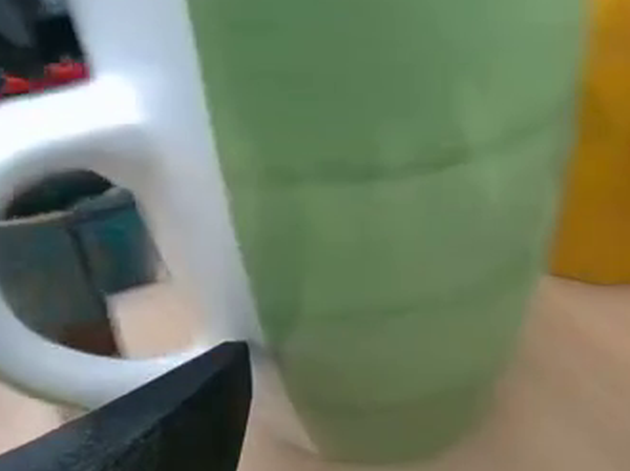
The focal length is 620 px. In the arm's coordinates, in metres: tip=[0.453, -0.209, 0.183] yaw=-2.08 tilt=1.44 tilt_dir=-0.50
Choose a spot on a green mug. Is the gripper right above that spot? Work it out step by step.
Green mug: pixel (392, 178)
Where the gripper would land: (466, 363)
Error right in the image ~ -0.011 m
Error up in the image ~ -0.001 m
Image right, in the arm's axes = (cos(yaw), sin(yaw)) = (cos(-2.08), sin(-2.08)) = (-0.487, -0.873)
Image up, in the arm's axes = (-sin(yaw), cos(yaw)) = (0.873, -0.487)
Move = error right * image right + error up * image up = -0.011 * (-0.487, -0.873) + (-0.001) * (0.873, -0.487) = (0.004, 0.010) m
New position = tip + move = (0.453, -0.209) + (0.004, 0.010) = (0.457, -0.199) m
Length of the move = sqrt(0.004**2 + 0.010**2) = 0.011 m
Lined up (within 0.02 m)? 0.011 < 0.02, so yes
